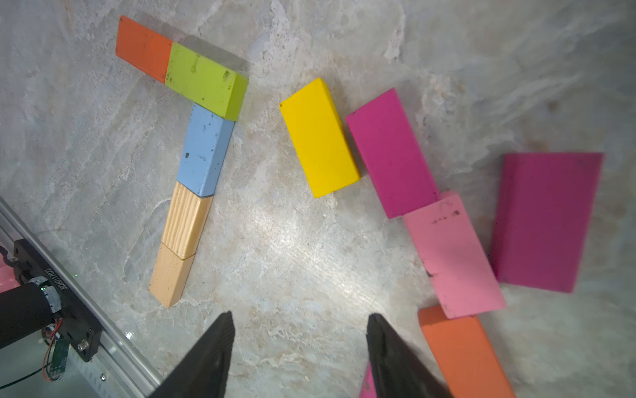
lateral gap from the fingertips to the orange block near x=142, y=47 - left: 13 cm
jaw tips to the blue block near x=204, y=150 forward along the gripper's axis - 10 cm
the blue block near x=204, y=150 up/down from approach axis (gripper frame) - up: 4 cm
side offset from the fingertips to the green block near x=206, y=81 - left: 7 cm
